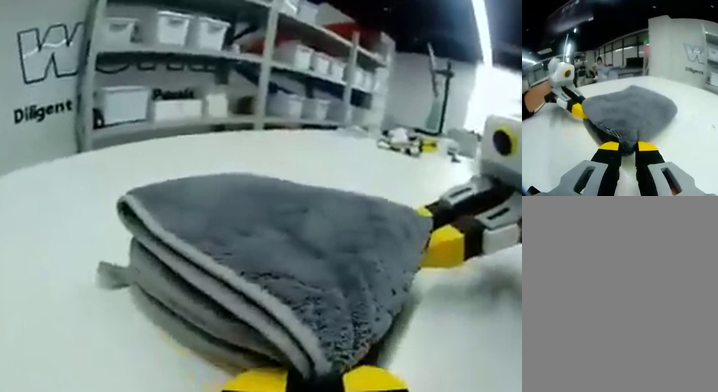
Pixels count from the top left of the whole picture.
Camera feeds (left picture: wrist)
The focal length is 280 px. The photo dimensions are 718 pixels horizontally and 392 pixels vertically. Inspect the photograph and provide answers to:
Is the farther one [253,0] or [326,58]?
[326,58]

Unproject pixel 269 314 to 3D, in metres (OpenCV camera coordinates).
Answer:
(0.002, 0.044, 0.098)

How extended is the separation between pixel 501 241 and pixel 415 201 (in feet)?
0.902

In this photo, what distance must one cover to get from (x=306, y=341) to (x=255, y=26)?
11.372 feet

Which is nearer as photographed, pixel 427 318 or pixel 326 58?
pixel 427 318

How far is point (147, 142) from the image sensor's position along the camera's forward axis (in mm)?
797

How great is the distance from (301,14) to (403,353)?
3.239 metres

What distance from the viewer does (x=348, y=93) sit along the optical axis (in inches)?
138.32

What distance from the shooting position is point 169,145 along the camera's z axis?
0.754 m

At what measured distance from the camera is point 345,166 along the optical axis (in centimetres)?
63.5

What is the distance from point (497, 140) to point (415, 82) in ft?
19.871

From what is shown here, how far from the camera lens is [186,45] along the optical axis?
7.122 feet

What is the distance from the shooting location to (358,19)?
4.203m

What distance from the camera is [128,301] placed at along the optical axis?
6.79 inches

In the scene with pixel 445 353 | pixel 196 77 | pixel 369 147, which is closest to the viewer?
pixel 445 353

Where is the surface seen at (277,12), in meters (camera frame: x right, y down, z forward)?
(0.069, -1.713, 2.207)

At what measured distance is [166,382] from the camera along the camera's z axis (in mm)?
115
